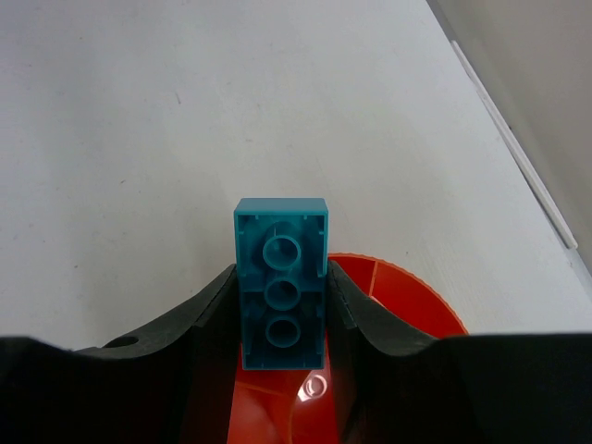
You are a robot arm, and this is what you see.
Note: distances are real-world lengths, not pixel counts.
Report the point-to-point distance between pixel (13, 148) and pixel (81, 50). Tell me briefly.

9.6cm or so.

Report the point-to-point distance between pixel (117, 257) and pixel (150, 347). Tell me briefly.

20.9cm or so.

Report the point-to-point distance between pixel (310, 35) and pixel (422, 325). Tell me briefly.

27.3cm or so.

Determine the additional camera distance of pixel (227, 100) over pixel (150, 347). Tell me briefly.

23.2cm behind.

How far away from the viewer does pixel (310, 35) sit? Tell me briefly.

Somewhere near 33.6cm.

From this vantage point, how far off is pixel (13, 148)? Tell me briefly.

Around 26.2cm.

